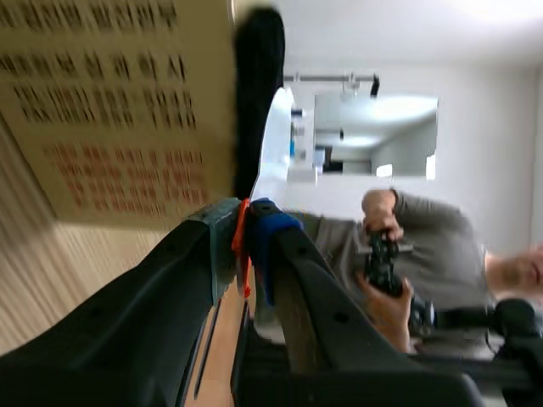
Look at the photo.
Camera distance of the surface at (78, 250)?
Roughly 0.197 meters from the viewpoint.

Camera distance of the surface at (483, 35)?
Roughly 1.834 meters from the viewpoint.

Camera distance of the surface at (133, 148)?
Roughly 0.138 meters from the viewpoint.

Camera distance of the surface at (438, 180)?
Roughly 2.316 meters from the viewpoint.

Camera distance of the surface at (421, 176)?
Roughly 2.364 meters from the viewpoint.

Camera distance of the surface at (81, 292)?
Roughly 0.203 meters from the viewpoint.

